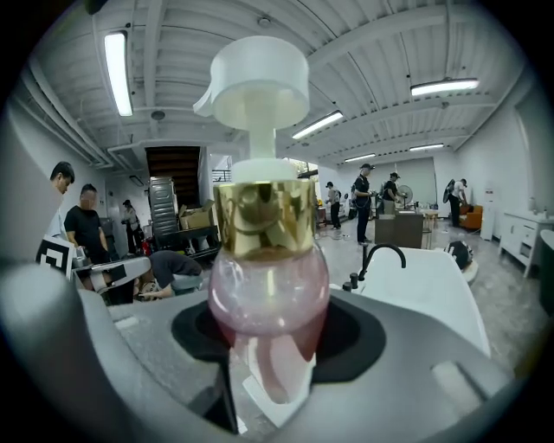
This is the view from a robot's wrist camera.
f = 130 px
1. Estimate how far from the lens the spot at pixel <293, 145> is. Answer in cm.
374.5 cm.
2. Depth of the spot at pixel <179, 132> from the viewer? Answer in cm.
194.9 cm.
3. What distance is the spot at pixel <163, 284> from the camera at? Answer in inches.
38.4 in.
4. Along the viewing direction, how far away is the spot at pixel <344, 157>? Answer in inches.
175.9 in.
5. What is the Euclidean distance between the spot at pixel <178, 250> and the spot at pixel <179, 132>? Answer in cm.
238.6 cm.
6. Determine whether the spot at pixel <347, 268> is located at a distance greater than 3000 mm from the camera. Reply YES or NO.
NO.
